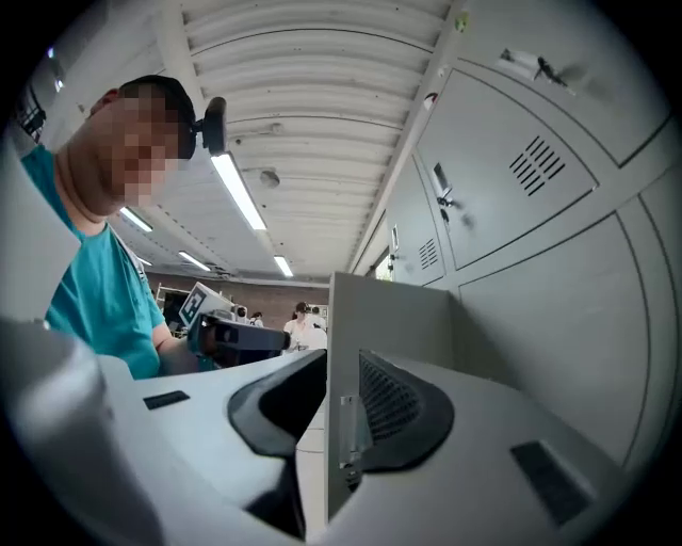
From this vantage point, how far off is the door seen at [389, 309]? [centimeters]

It's 22.9 centimeters away.

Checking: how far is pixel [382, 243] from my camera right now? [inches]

The camera is 101.4 inches from pixel [382, 243].

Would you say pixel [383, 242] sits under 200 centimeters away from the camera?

No

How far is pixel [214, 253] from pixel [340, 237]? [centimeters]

roughly 343.0 centimeters

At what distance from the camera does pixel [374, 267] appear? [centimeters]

Its depth is about 353.0 centimeters.

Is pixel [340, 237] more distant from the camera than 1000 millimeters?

Yes

